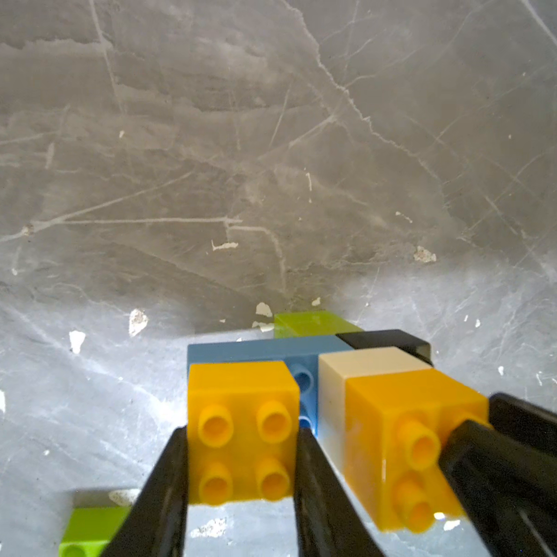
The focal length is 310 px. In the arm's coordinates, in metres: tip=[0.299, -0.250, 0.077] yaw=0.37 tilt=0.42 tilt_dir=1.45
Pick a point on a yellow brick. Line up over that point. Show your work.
Yellow brick: at (241, 414)
Spot straight below the gripper: (236, 446)
Error right in the image ~ -0.001 m
Error up in the image ~ 0.017 m
Image right, in the arm's axes = (cos(yaw), sin(yaw)) = (cos(0.37), sin(0.37)) = (0.932, 0.362)
Image up, in the arm's axes = (-sin(yaw), cos(yaw)) = (-0.362, 0.932)
Move = error right * image right + error up * image up = -0.001 * (0.932, 0.362) + 0.017 * (-0.362, 0.932) = (-0.007, 0.015) m
Goal = tip + move = (0.299, -0.250) + (-0.007, 0.015) = (0.292, -0.235) m
Length of the move = sqrt((-0.007)**2 + 0.015**2) = 0.017 m
Already lined up (within 0.02 m)? 0.017 < 0.02, so yes
